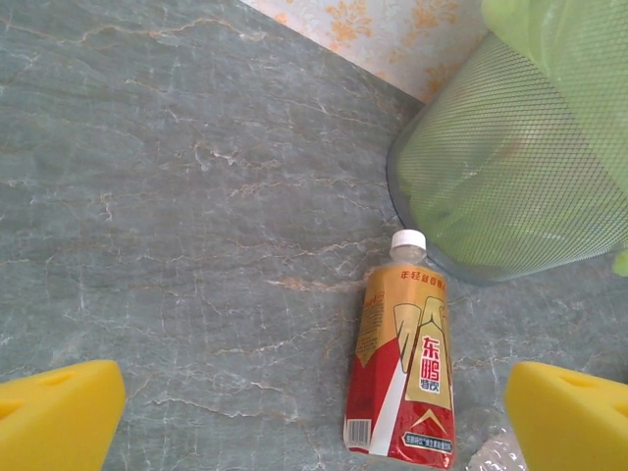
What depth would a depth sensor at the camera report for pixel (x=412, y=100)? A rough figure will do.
That's 51 cm.
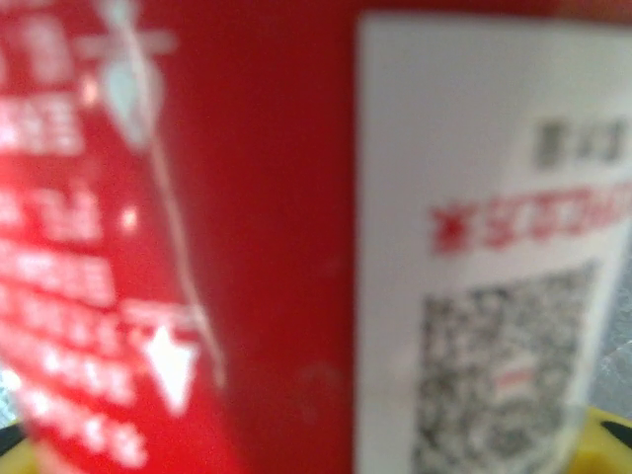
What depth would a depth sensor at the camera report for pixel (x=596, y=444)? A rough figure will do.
That's 6 cm.
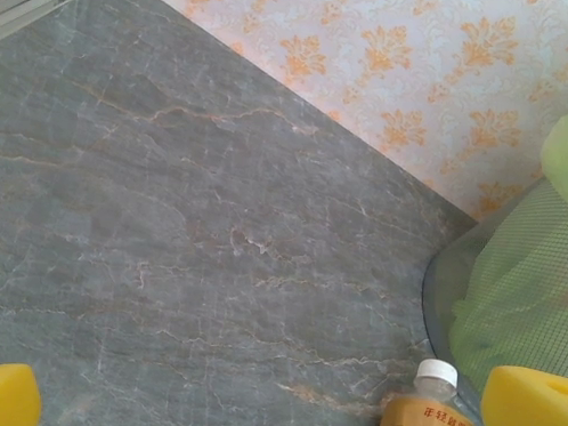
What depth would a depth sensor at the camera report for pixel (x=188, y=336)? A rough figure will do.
That's 33 cm.
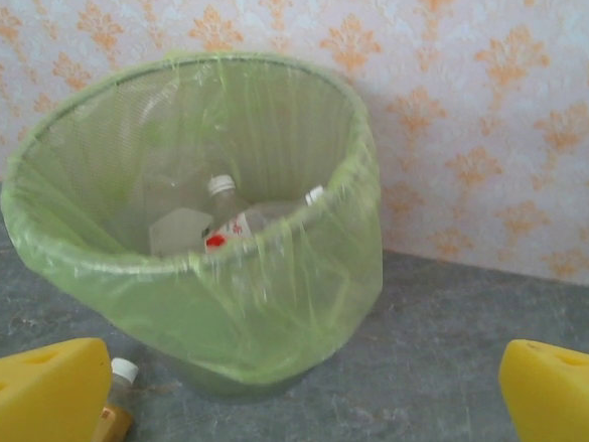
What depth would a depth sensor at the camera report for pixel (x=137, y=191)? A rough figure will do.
That's 41 cm.
